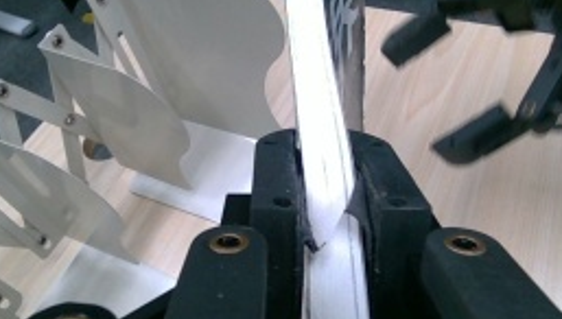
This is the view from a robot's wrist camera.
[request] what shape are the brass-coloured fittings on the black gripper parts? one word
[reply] Round
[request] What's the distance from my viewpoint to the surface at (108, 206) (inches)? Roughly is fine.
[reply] 10
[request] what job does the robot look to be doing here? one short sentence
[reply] It seems to be handling a thin, flat book-like item next to a desktop rack.
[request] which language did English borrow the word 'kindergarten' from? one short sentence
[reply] English borrowed it from German.
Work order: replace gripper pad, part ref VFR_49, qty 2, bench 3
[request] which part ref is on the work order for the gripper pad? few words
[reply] Part ref VFR_49
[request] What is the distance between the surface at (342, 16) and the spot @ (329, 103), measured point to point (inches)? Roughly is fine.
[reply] 2
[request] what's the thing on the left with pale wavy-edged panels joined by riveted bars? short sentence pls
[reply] It looks like an expandable rack for holding books or files.
